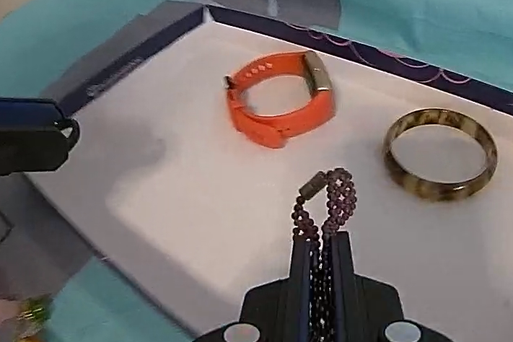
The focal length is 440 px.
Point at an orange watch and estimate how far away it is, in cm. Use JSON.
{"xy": [267, 131], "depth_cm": 23.6}
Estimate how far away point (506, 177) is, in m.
0.218
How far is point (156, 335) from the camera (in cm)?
17.0
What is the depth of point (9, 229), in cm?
21.3
